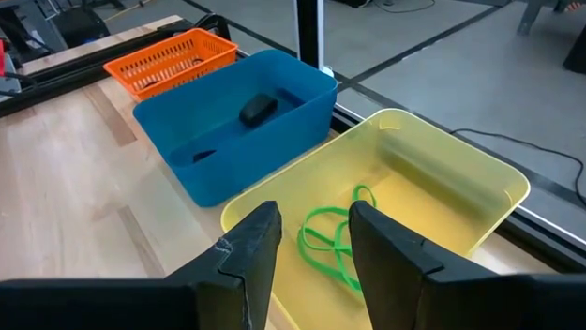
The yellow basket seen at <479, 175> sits 0.23 meters from the camera.
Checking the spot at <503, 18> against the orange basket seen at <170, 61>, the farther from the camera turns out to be the spot at <503, 18>.
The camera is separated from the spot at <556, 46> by 2.10 meters.
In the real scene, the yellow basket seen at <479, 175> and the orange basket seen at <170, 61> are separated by 0.43 meters, point to point.
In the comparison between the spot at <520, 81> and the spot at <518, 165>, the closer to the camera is the spot at <518, 165>.
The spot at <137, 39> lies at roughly 0.55 meters from the camera.
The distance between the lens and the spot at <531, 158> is 1.41 meters.
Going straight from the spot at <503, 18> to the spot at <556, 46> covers 0.55 meters.
